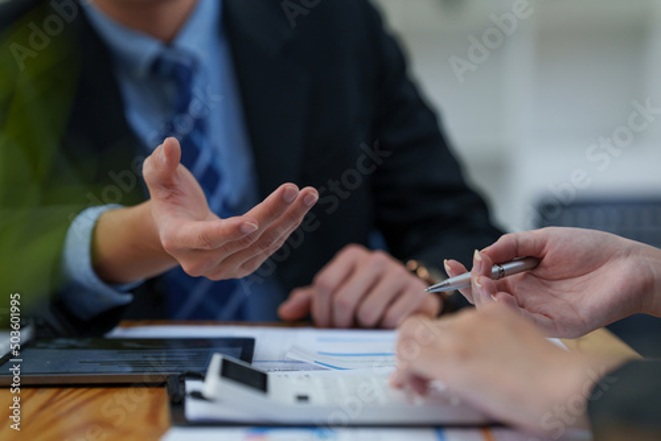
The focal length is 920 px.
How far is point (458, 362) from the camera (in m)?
0.613
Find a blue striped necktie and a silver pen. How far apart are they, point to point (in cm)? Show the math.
Blue striped necktie: pixel (209, 181), depth ~ 120.9 cm
Silver pen: pixel (495, 275), depth ~ 75.2 cm
Offset across the image ~ 30.7 cm
Depth offset = 120.9 - 75.2 = 45.7 cm
Total distance = sqrt(offset across the image**2 + depth offset**2) = sqrt(30.7**2 + 45.7**2) = 55.1 cm
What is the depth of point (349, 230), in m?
1.340
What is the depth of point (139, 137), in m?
1.230
